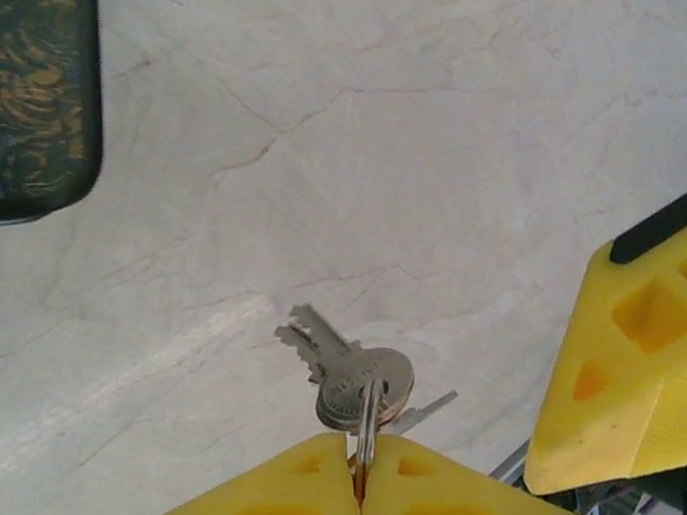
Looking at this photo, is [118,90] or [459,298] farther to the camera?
[459,298]

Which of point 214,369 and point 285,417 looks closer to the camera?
point 214,369

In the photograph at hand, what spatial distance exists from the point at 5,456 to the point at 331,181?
0.156 m

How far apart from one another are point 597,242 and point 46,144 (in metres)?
0.351

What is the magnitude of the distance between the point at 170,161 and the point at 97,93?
0.098 m

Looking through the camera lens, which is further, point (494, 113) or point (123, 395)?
point (494, 113)

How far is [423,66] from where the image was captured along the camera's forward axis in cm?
27.2

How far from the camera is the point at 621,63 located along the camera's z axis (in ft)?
1.188

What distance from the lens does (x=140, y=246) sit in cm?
21.5

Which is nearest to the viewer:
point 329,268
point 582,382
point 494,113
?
point 582,382

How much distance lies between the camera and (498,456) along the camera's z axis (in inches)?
14.48

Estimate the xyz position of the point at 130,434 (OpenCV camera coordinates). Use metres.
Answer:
(-0.080, 0.066, 0.227)

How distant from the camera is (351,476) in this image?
77 millimetres

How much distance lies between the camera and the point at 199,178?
0.222 m

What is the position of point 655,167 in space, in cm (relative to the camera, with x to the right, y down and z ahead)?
(21.8, -6.3, 41.0)

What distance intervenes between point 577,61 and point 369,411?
307 mm

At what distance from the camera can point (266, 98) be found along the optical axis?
0.231m

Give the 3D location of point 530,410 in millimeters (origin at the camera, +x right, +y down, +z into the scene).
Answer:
(118, 97, 378)

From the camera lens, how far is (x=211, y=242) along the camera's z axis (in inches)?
9.07

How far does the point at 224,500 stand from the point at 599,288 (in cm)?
6.7

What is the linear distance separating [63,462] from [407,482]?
18.2 centimetres

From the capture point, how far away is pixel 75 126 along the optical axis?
0.115m

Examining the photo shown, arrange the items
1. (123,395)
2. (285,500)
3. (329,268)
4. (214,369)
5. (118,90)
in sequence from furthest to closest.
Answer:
1. (329,268)
2. (214,369)
3. (123,395)
4. (118,90)
5. (285,500)
